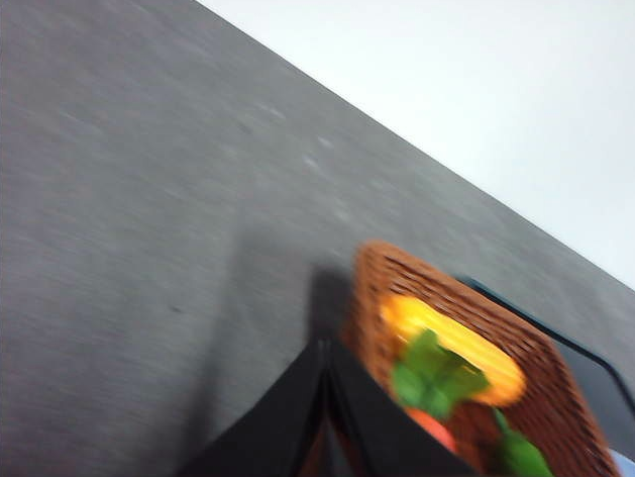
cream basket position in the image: Not in view.
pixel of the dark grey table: (147, 251)
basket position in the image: (540, 402)
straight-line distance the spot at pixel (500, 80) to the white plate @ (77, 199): No white plate in view.
